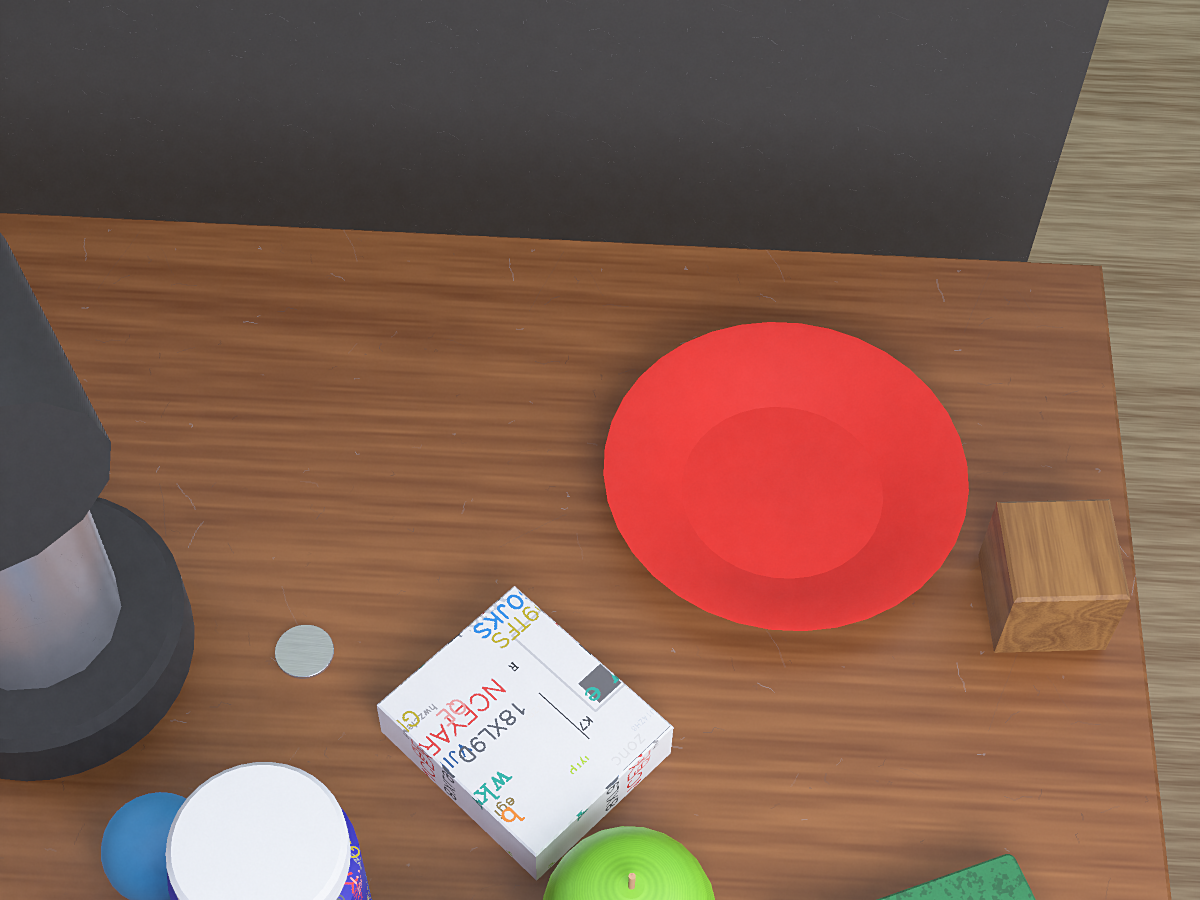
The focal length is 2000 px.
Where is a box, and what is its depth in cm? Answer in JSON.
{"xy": [525, 731], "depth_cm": 78.6}
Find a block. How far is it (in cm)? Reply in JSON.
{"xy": [1053, 576], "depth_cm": 80.3}
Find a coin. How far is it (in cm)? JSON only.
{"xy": [304, 651], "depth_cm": 83.1}
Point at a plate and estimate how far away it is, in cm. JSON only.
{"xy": [786, 476], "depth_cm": 87.8}
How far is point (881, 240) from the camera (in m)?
1.178
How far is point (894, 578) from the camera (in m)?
0.837
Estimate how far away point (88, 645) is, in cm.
78.1
